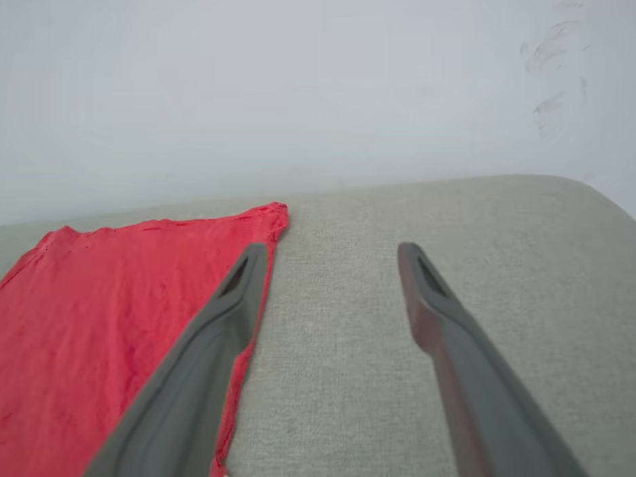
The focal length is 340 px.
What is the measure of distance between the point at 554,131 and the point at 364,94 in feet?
1.130

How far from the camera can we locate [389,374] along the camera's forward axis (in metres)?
0.242

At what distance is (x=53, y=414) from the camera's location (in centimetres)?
25.4

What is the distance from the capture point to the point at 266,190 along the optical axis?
656 millimetres

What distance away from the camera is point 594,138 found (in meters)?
0.564

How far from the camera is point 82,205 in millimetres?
700

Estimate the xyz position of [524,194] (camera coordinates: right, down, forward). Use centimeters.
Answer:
(25.4, -5.4, 39.6)

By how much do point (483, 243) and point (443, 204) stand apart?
0.262 feet

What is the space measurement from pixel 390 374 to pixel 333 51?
0.460m

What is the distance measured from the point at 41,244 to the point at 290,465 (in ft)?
1.443

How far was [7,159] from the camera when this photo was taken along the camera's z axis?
25.12 inches

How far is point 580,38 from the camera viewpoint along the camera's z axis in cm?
46.5

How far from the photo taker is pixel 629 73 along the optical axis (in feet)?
1.611

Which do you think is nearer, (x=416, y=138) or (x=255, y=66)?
(x=255, y=66)

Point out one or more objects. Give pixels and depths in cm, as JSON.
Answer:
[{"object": "red cloth", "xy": [100, 317], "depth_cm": 32.1}]

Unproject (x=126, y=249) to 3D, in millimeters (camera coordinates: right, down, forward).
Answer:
(-229, 13, 402)

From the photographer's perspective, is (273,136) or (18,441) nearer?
(18,441)

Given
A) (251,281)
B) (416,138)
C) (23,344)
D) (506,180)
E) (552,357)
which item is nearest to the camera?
(251,281)
